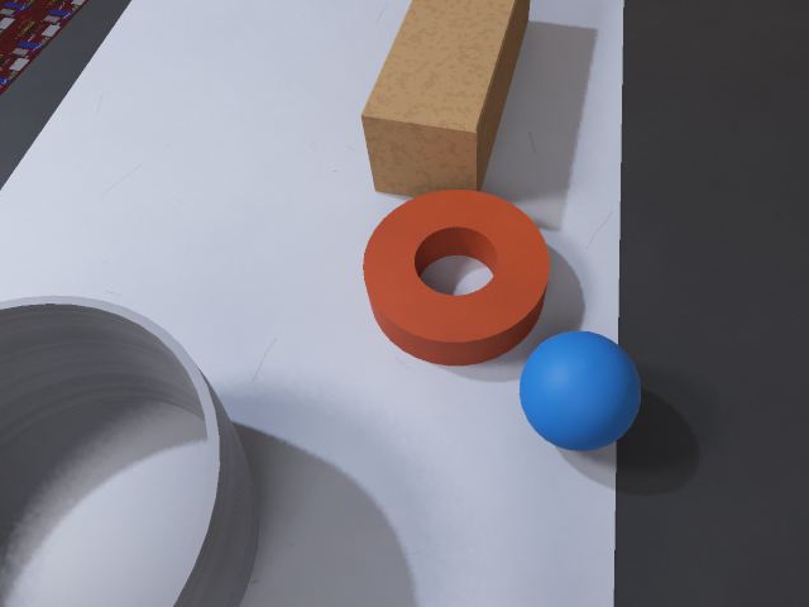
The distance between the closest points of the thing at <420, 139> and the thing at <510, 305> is 0.6cm.
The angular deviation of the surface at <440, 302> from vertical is 90°.
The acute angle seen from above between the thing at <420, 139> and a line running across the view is 74°.
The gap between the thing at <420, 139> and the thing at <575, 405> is 8.1cm.
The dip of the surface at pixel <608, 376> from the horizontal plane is 21°.
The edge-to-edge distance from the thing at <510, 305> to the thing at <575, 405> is 1.3cm.
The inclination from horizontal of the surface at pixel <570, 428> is 63°.
